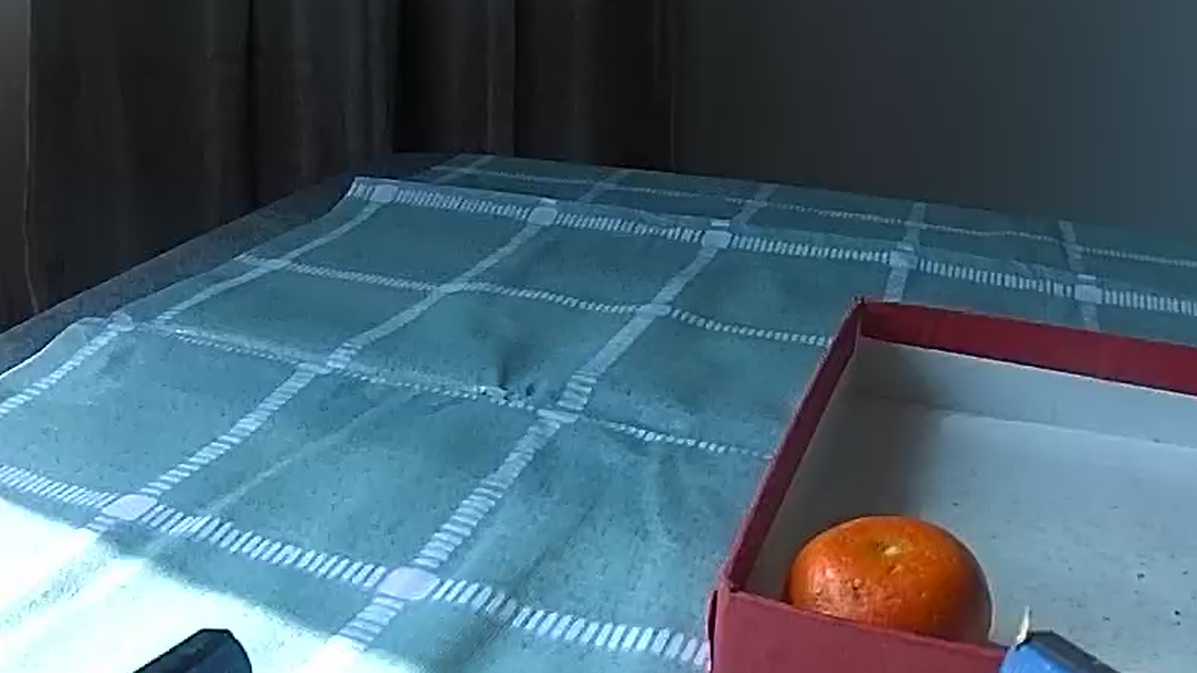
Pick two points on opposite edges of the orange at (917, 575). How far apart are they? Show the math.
Real span ≈ 4.2 cm
Endpoints: (796, 556), (987, 587)
Span in the image = √((987 − 796)² + (587 − 556)²) = 193 px
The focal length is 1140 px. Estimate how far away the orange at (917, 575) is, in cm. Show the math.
Distance = focal length × real span / span in the image = 1140 × 4.2 / 193 = 24.8 cm
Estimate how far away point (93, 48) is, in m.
0.78
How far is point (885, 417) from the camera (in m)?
0.37
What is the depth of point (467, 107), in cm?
104.0
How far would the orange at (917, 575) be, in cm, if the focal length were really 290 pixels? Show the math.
Distance = focal length × real span / span in the image = 290 × 4.2 / 193 = 6.3 cm
